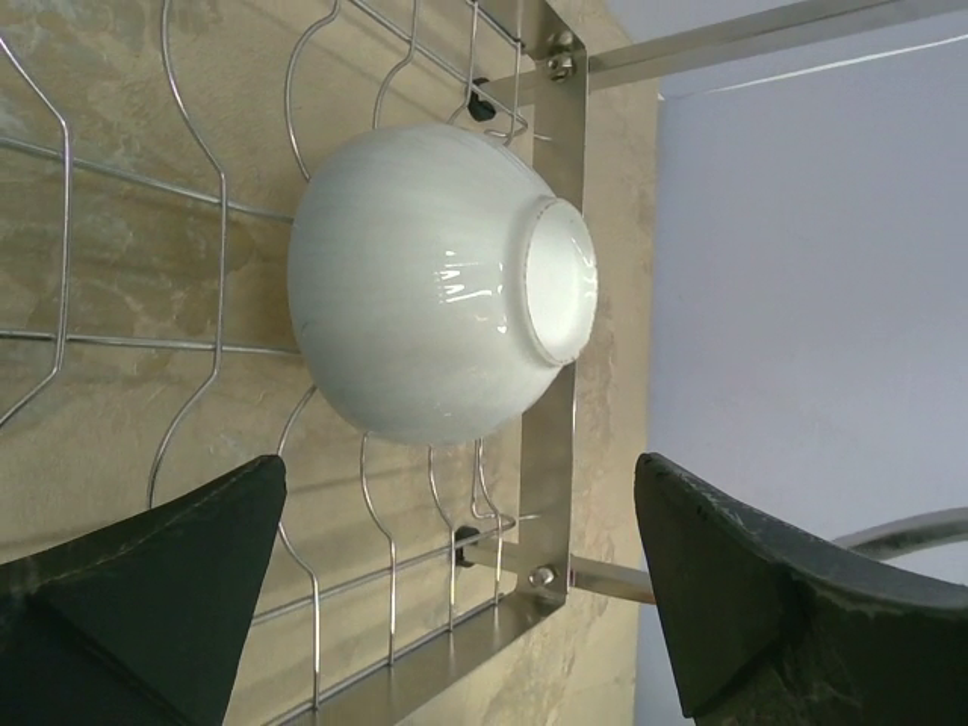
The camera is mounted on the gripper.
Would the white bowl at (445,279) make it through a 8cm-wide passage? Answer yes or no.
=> no
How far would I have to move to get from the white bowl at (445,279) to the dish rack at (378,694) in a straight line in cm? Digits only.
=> 15.0
